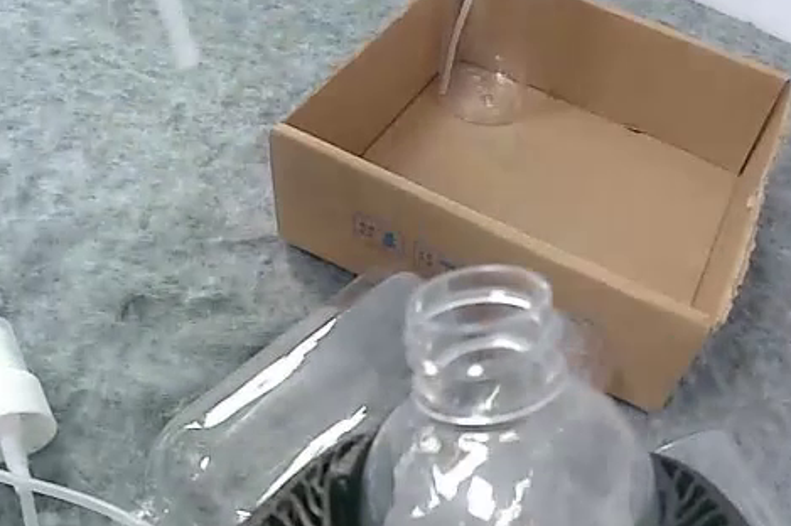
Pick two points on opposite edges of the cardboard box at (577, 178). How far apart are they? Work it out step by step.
True size ≈ 16.4 cm
Edges: (340, 67), (748, 258)
Size in pixels = √((748 - 340)² + (258 - 67)²) = 450 px
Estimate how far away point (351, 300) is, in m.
0.274
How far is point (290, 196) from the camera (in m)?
0.271
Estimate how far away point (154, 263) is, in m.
0.274
